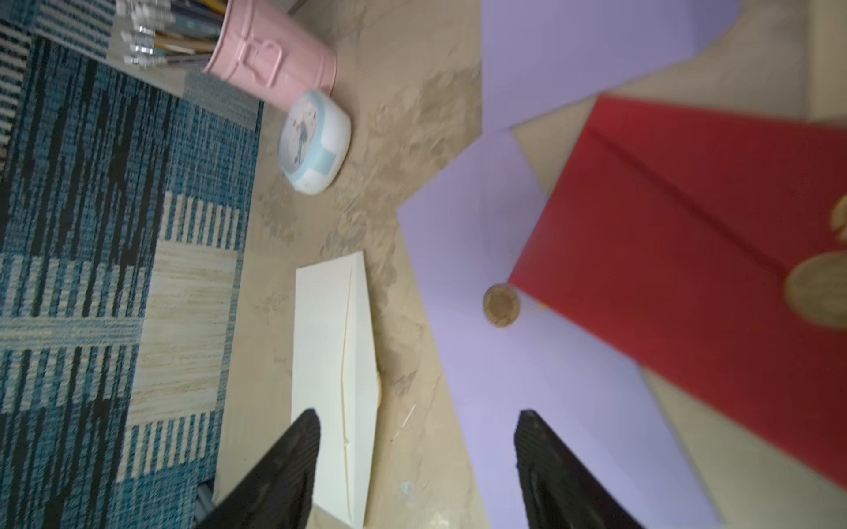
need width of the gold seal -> Looks like 0.9 inches.
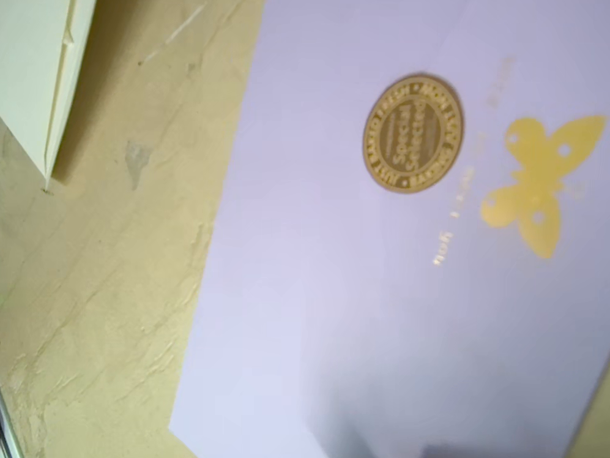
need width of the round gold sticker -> Looks like 1.0 inches.
